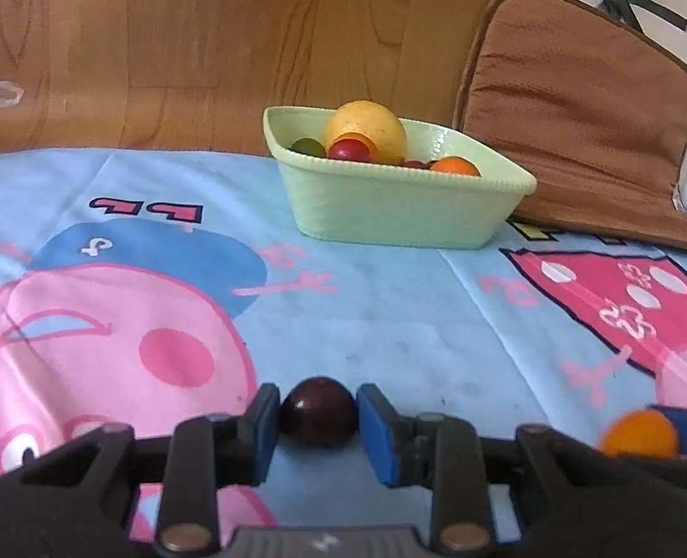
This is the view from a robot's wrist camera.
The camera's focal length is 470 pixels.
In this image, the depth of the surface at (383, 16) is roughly 41cm.
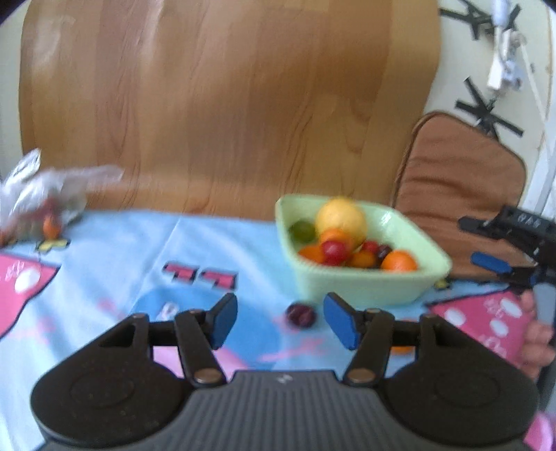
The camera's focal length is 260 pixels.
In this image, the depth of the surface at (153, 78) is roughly 29cm.
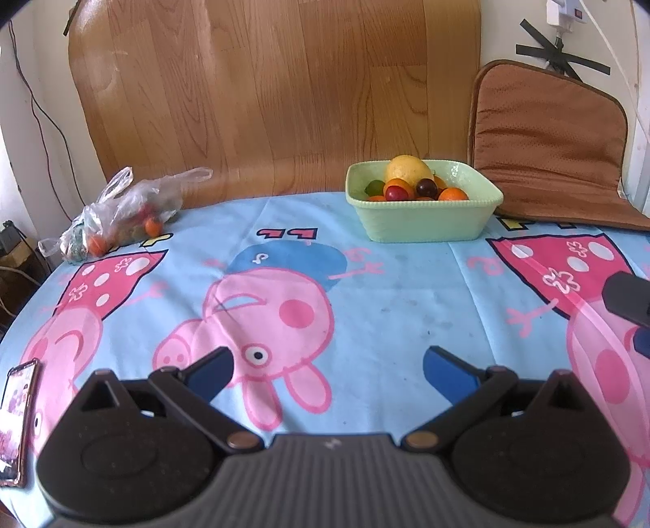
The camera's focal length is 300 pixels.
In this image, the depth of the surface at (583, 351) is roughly 17cm.
